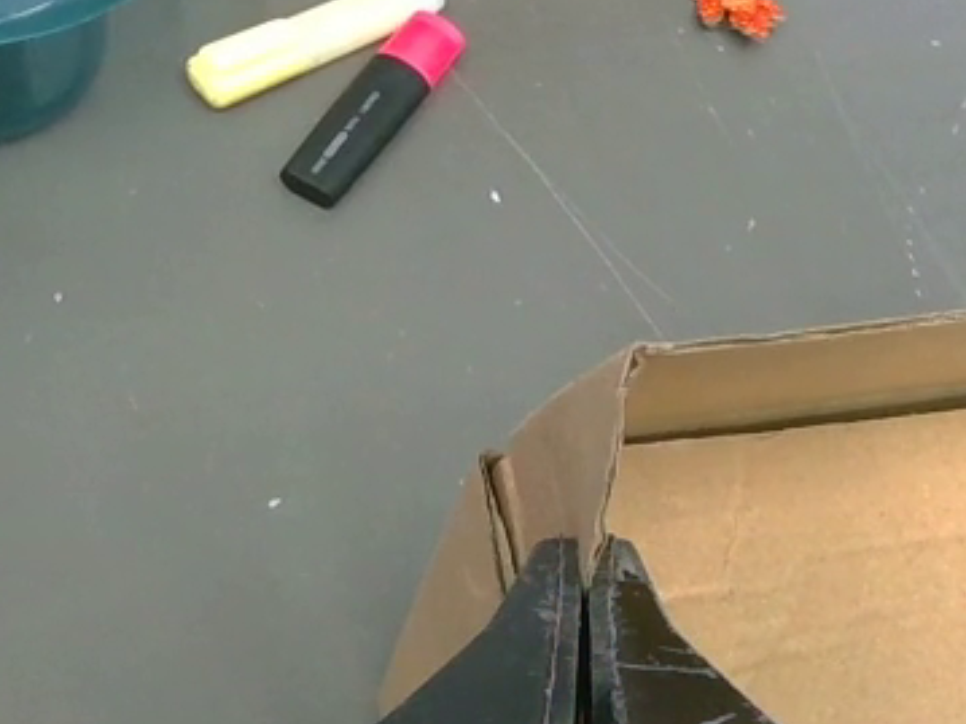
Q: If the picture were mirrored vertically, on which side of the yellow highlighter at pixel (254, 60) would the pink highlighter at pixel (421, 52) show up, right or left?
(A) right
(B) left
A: A
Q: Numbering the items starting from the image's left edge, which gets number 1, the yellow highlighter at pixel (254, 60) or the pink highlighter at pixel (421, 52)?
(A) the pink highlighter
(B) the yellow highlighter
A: B
